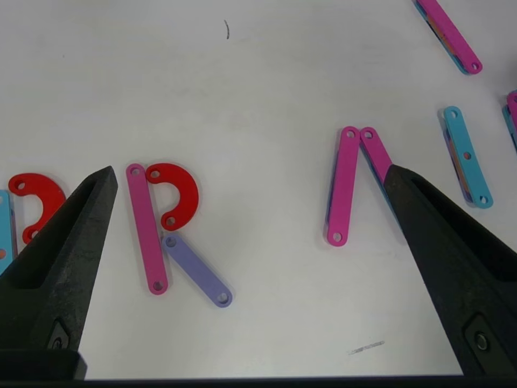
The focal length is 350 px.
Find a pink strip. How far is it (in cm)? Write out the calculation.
Position in the image: (142, 208)
Endpoints: (134, 164), (159, 294)
Size in pixels = sqrt((159 - 134)^2 + (294 - 164)^2) = 132 px
Real size ≈ 13.1 cm
Depth = focal length * real size / size in pixels = 350 * 13.1 / 132 = 34.7 cm
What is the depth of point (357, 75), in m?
0.416
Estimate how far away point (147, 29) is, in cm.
40.9
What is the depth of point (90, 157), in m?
0.355
